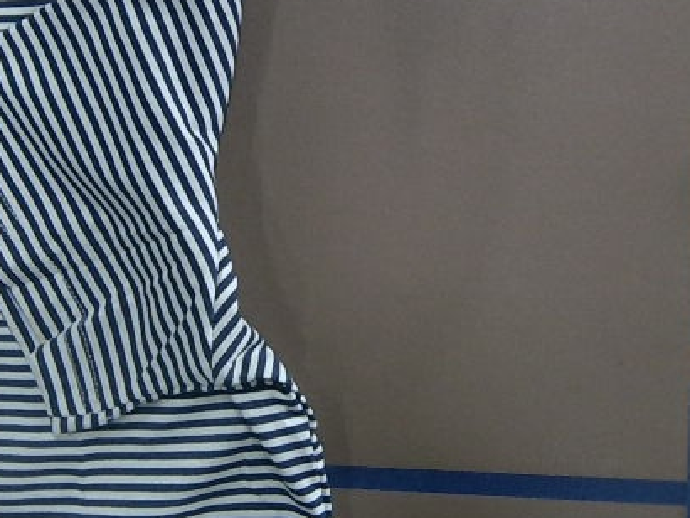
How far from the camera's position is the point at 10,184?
32.3 cm

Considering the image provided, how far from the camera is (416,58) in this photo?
315 millimetres

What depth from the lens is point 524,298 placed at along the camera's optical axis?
0.319 meters

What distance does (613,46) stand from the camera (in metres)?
0.309

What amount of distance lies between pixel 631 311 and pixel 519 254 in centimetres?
5.1

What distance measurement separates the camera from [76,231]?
0.325 metres

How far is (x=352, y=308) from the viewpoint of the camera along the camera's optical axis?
32.4cm

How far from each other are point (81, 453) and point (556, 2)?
0.268 meters

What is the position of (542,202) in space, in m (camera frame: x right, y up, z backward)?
(0.081, 0.023, -0.316)

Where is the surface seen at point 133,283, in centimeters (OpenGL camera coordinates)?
(-8.8, -1.0, -32.7)

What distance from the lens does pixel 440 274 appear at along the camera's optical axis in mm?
321

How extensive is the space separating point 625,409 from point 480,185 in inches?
4.25

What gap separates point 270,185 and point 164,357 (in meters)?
0.082

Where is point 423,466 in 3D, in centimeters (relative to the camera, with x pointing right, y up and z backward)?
(3.2, -8.5, -32.6)

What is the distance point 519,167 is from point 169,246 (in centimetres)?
14.5

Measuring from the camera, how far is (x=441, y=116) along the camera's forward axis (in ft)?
1.036

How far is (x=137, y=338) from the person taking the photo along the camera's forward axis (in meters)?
0.326

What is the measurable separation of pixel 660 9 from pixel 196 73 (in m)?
0.190
